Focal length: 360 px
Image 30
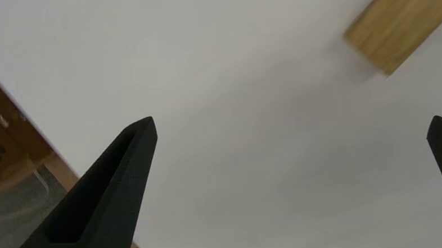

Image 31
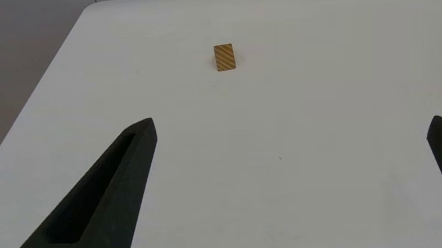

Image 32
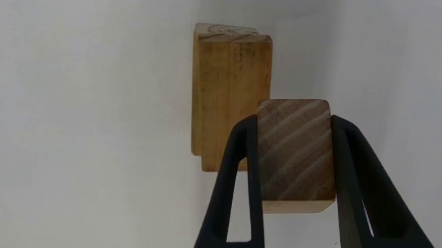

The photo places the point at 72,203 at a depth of 23 centimetres.
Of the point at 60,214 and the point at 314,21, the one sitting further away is the point at 60,214.
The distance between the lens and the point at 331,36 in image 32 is 18 centimetres.
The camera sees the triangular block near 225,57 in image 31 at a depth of 49 centimetres.
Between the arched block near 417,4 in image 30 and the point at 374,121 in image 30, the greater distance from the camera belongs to the point at 374,121 in image 30.
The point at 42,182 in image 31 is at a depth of 40 centimetres.
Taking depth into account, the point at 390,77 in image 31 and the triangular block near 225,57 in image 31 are 21 centimetres apart.
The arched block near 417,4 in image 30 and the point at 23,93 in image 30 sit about 28 centimetres from each other.
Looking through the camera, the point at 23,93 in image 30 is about 30 centimetres away.
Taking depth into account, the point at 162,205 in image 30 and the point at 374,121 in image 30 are 17 centimetres apart.
